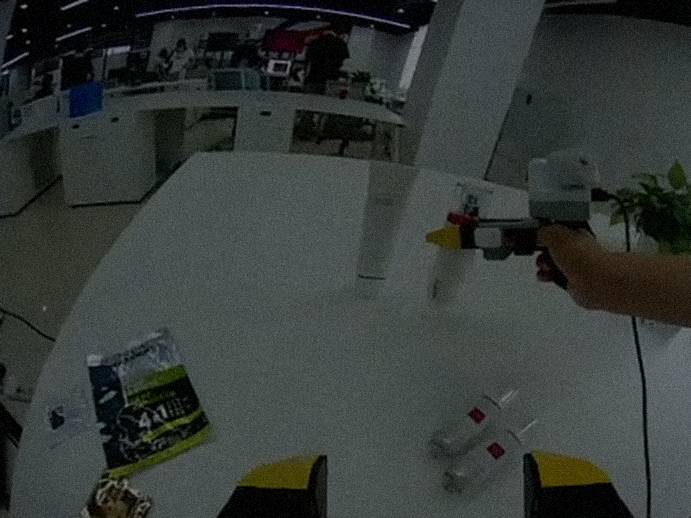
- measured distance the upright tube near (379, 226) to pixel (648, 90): 2823mm
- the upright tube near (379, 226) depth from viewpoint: 411mm
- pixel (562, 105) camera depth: 2487mm
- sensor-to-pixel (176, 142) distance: 2873mm
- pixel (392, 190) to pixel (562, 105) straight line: 3161mm
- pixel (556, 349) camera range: 409mm
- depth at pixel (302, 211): 677mm
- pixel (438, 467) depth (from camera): 256mm
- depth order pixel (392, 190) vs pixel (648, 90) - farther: Pixel (648, 90)
